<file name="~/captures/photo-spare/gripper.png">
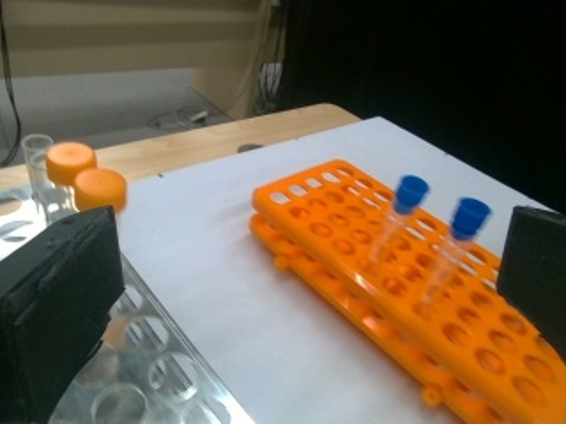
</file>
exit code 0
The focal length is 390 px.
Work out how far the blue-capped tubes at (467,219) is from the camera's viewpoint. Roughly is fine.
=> The blue-capped tubes at (467,219) have a depth from the camera of 20 cm.
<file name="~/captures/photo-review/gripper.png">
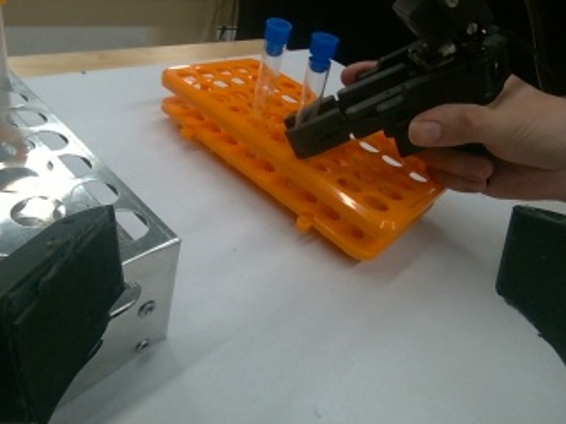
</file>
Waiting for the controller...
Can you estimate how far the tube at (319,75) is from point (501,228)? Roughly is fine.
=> Point (501,228) and the tube at (319,75) sit about 25 cm from each other.
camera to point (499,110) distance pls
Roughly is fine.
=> The distance between the lens and point (499,110) is 23 cm.
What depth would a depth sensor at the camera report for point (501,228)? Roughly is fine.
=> Judging by eye, point (501,228) is 37 cm from the camera.
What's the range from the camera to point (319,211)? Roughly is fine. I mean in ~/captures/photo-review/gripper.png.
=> Relative to the camera, point (319,211) sits at a depth of 28 cm.
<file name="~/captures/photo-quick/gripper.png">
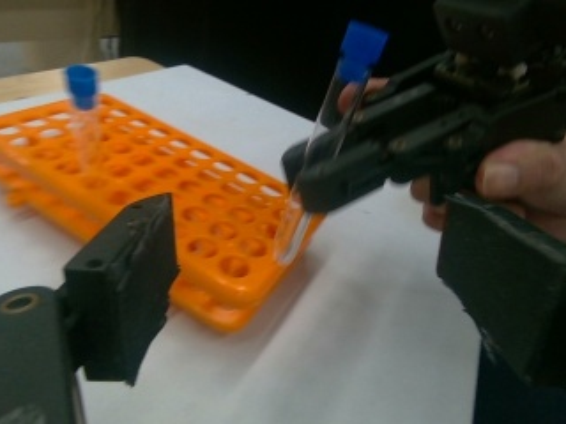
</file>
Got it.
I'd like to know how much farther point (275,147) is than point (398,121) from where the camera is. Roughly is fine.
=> Along the viewing axis, point (275,147) lies beyond point (398,121) by 26 cm.
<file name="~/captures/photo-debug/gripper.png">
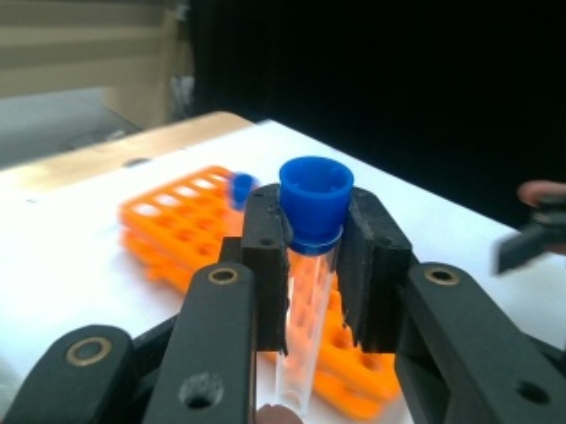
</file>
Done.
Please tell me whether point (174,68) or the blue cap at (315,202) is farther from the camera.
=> Between the blue cap at (315,202) and point (174,68), the one that lies farther from the camera is point (174,68).
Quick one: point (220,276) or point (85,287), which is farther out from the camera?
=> Given point (85,287) and point (220,276), the farther one from the lens is point (85,287).
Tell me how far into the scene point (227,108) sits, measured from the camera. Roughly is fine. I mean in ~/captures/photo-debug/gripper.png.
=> The distance from the camera to point (227,108) comes out to 152 cm.
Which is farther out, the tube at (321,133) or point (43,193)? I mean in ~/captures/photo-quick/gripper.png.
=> As for the tube at (321,133) and point (43,193), the farther away is point (43,193).
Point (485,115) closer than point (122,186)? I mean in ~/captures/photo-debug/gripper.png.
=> No.
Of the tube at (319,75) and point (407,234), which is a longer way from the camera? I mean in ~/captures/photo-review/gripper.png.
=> Given the tube at (319,75) and point (407,234), the farther one from the lens is point (407,234).
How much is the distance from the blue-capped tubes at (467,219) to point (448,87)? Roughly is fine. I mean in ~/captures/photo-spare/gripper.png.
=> distance from the blue-capped tubes at (467,219) to point (448,87) is roughly 109 cm
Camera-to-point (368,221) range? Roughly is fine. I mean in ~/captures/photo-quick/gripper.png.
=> Along the camera's viewing axis, point (368,221) is 38 cm out.
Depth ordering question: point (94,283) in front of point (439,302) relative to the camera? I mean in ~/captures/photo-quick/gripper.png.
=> Yes.
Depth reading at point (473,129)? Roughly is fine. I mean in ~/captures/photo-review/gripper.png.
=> Seen from the camera, point (473,129) lies at a depth of 23 cm.
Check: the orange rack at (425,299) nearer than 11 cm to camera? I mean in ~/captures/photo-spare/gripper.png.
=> No.
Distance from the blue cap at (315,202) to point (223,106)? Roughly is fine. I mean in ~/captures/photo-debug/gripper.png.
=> The distance of point (223,106) from the blue cap at (315,202) is about 150 cm.
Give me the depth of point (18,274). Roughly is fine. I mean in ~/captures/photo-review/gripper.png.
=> Measured from the camera, point (18,274) is 6 cm away.
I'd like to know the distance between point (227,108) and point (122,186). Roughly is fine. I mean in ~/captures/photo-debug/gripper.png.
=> The distance separating point (227,108) and point (122,186) is roughly 117 cm.
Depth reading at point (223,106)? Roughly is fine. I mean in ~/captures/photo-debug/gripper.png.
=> From where the picture was taken, point (223,106) is about 151 cm away.
